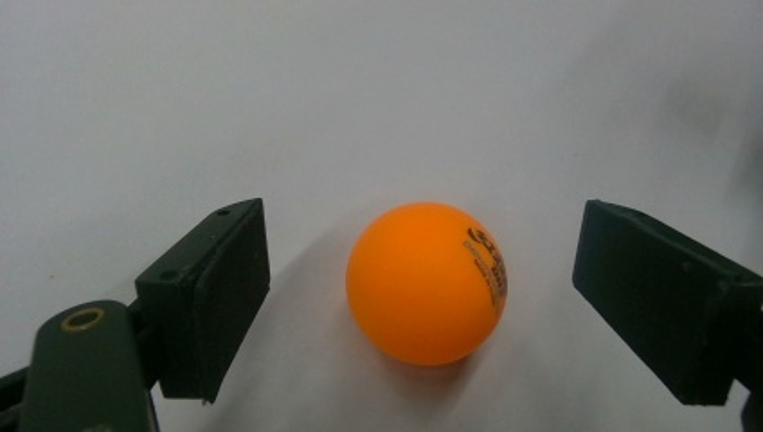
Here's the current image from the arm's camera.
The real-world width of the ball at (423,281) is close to 1.5 inches.
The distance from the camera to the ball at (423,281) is 3.3 inches.
